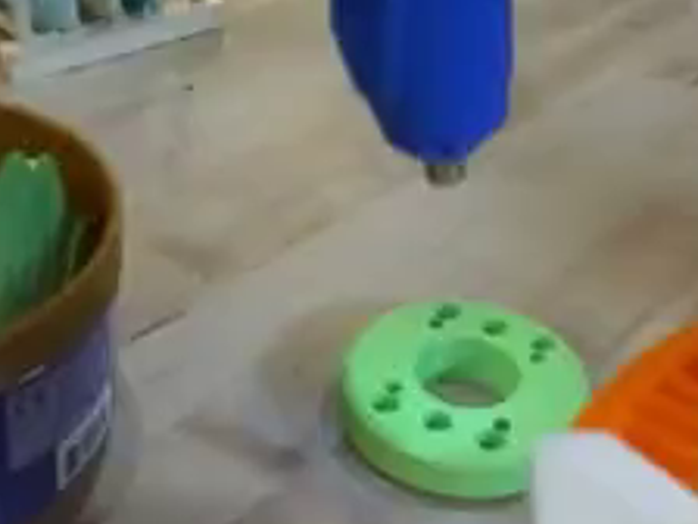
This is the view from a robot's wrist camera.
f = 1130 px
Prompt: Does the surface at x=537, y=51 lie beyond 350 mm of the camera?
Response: Yes

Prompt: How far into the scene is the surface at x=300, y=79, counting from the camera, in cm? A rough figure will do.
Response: It's about 62 cm away.

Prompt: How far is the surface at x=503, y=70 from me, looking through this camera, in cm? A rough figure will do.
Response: Looks like 28 cm.

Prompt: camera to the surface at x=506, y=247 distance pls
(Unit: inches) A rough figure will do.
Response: It's 20 in away.

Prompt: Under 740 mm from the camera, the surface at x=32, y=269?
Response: Yes

